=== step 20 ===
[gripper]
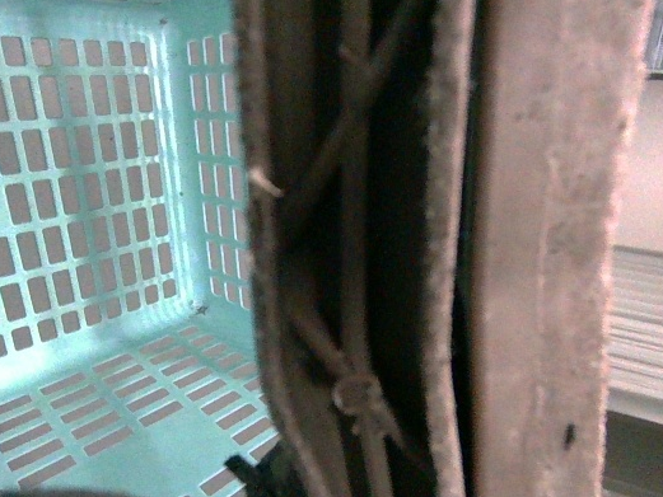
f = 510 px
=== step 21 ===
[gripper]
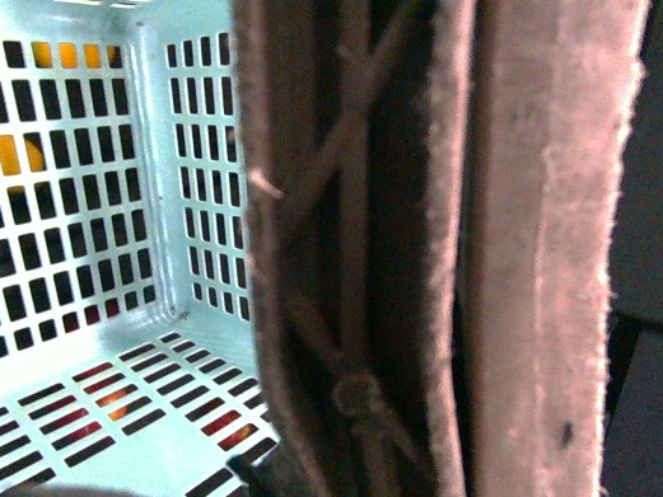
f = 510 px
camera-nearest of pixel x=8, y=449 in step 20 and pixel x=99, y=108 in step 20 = pixel x=8, y=449 in step 20
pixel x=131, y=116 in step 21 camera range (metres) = 0.32
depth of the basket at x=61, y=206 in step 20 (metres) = 0.30
